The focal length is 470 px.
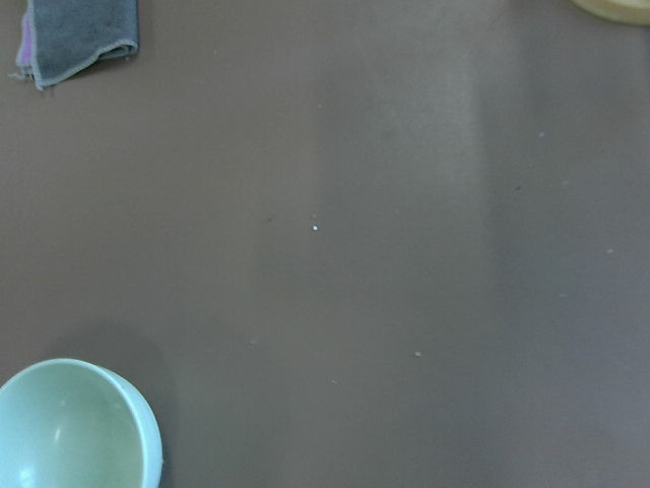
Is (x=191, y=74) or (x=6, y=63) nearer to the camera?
(x=191, y=74)

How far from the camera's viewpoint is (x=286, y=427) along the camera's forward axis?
0.328 metres

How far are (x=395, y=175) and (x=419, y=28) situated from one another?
126mm

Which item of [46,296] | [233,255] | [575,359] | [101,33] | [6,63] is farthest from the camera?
[6,63]

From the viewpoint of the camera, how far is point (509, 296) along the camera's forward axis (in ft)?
1.042

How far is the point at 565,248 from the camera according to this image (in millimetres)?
317

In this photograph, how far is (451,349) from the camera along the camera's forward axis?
0.317 m

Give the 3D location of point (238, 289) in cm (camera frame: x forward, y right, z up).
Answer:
(36.0, -6.8, -3.6)

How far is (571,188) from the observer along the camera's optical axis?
1.069 ft

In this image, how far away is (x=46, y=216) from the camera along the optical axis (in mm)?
413

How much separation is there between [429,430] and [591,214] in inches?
7.18

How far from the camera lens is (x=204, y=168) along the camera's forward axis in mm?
391

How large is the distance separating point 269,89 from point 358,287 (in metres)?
0.184

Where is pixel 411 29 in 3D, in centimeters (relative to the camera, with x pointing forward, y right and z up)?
(38.1, 6.9, 17.2)

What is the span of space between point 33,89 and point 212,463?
38.3cm

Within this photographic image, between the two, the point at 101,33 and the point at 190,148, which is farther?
the point at 101,33

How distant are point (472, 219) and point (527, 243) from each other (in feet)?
0.131

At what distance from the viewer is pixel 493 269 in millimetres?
324

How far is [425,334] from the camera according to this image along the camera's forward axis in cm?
32.3

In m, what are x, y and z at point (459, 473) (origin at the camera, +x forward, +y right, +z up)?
(0.299, 0.085, -0.147)

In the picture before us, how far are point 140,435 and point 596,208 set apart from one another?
0.333m

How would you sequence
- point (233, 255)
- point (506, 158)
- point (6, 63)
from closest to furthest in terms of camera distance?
point (506, 158) < point (233, 255) < point (6, 63)

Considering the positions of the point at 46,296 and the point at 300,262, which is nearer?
the point at 300,262
